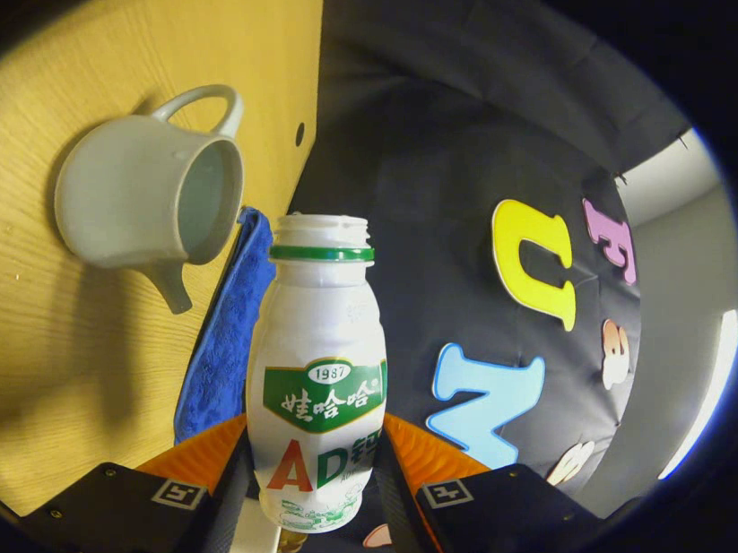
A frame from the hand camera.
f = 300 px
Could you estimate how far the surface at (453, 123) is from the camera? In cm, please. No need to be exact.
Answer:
approximately 60 centimetres
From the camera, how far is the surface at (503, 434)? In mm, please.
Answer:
approximately 490 millimetres
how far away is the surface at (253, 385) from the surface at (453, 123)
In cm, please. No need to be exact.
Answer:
approximately 74 centimetres
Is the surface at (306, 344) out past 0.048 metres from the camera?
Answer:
yes
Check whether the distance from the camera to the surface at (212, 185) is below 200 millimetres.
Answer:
yes
